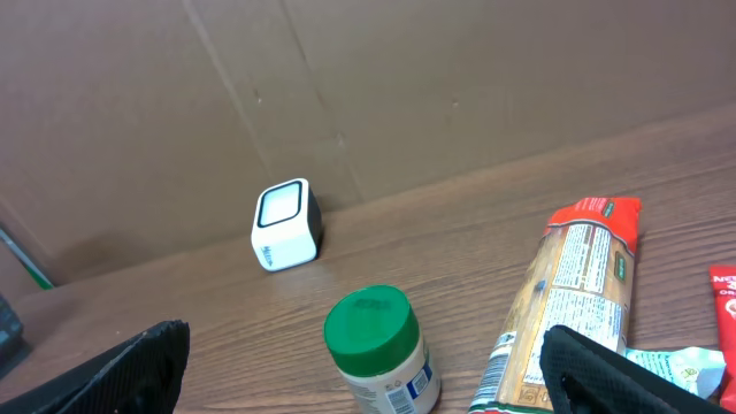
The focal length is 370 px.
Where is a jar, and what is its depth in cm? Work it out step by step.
Location: (374, 338)
Endpoints: (341, 372), (423, 339)
Size in pixels = √((423 - 341)² + (372 - 339)²) = 88 px
Real size ≈ 6.0 cm
Distance from the camera = focal length × real size / size in pixels = 370 × 6.0 / 88 = 25.2 cm
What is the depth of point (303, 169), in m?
0.65
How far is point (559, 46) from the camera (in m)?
0.50
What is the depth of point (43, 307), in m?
0.77
